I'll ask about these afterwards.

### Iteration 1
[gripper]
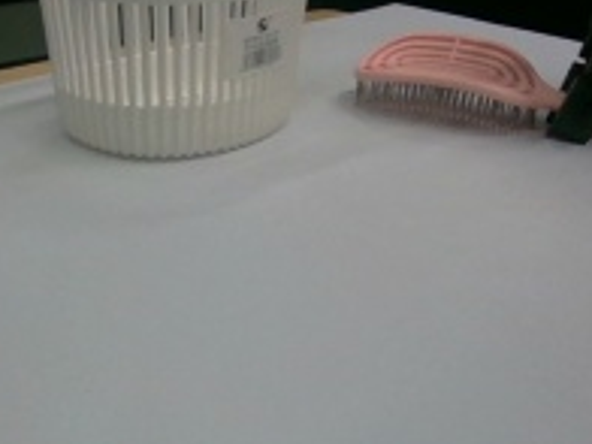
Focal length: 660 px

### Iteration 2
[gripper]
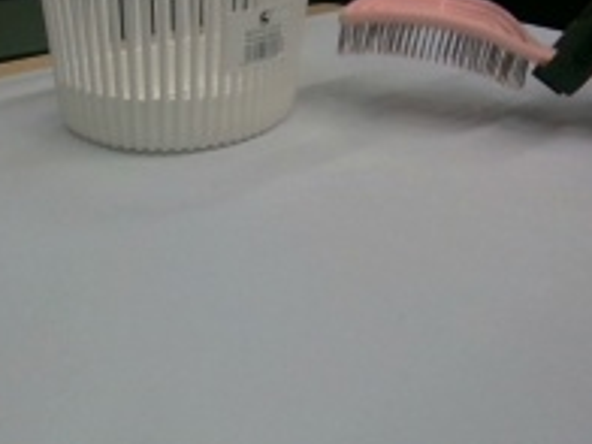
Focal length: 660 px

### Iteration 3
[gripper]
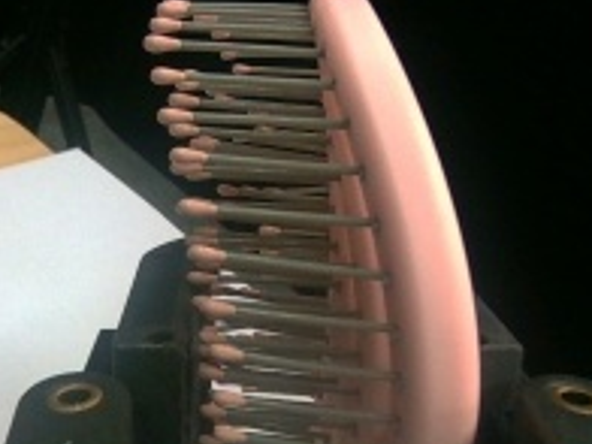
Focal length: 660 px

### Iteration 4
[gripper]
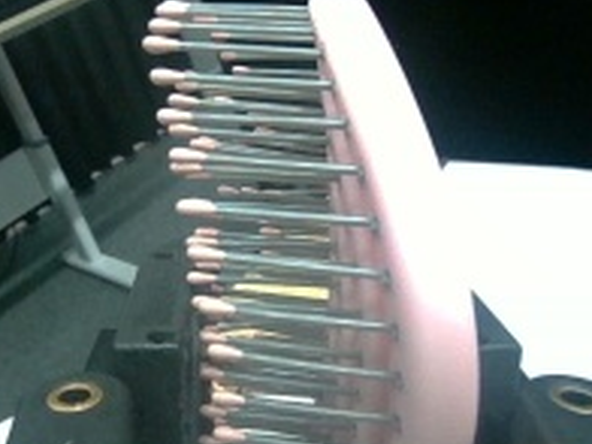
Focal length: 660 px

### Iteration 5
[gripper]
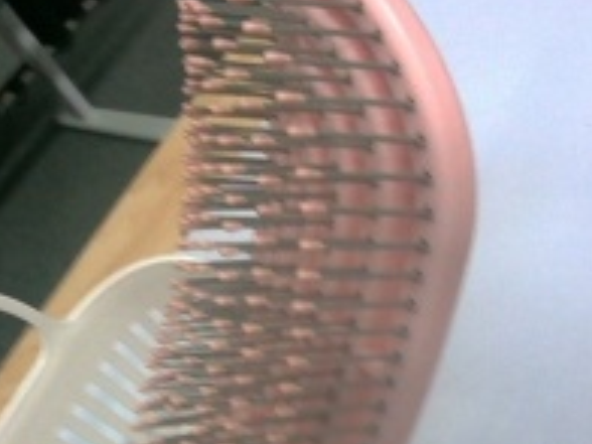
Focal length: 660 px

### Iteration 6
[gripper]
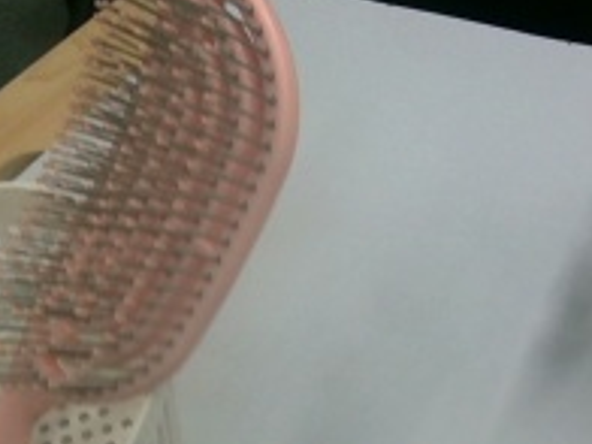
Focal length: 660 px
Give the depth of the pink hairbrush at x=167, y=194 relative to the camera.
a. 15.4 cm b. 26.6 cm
a

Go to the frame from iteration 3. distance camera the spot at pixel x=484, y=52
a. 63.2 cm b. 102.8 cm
b

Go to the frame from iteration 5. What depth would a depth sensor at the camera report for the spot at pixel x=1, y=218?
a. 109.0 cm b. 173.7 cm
b

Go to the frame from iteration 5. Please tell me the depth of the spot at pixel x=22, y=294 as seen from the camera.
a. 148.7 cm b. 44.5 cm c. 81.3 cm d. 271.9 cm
a

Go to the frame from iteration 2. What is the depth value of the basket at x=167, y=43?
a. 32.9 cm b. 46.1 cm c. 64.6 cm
a

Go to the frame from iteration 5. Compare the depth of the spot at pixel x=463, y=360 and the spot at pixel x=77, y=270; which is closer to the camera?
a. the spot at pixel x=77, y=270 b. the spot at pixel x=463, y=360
b

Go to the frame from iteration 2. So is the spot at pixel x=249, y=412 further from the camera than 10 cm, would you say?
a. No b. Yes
b

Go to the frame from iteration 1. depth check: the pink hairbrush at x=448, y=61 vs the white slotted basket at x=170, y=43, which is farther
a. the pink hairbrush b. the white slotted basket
a

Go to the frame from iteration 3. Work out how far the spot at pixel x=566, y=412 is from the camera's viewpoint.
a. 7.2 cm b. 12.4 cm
a

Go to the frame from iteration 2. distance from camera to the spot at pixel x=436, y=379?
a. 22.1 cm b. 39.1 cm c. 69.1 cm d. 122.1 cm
a

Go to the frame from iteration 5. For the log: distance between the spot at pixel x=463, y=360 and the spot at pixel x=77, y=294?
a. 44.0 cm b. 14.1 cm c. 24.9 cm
c

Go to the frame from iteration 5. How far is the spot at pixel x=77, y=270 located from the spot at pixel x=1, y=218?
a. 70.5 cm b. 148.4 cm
b

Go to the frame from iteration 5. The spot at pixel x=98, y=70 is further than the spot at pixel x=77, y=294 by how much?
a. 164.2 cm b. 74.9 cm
a

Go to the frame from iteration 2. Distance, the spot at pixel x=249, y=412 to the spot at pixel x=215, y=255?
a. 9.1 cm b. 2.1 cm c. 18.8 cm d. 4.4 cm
a

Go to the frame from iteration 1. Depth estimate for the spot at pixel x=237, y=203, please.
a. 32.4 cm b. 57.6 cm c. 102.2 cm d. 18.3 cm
a

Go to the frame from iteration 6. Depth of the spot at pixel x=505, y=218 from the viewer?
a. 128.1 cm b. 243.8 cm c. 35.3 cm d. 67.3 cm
c

